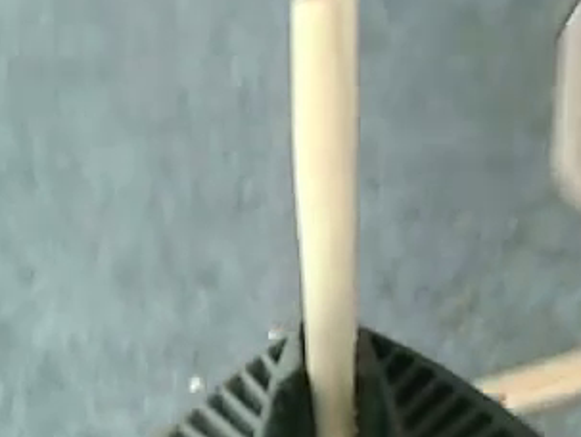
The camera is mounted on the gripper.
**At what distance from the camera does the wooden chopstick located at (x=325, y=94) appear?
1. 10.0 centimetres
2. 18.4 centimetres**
1

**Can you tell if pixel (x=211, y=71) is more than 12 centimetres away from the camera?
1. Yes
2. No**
1

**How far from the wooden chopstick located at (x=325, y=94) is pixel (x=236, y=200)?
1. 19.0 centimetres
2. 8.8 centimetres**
1

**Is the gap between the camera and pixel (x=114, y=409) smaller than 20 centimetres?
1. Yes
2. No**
2

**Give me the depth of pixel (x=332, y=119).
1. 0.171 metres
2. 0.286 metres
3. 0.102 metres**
3

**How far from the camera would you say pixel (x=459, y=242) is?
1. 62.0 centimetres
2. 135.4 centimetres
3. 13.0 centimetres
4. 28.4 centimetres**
4

